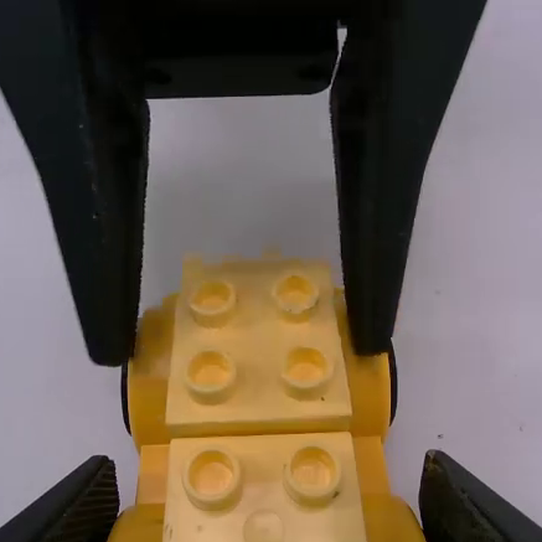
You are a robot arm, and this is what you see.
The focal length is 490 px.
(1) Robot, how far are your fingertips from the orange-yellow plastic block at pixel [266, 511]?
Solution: 1.9 centimetres.
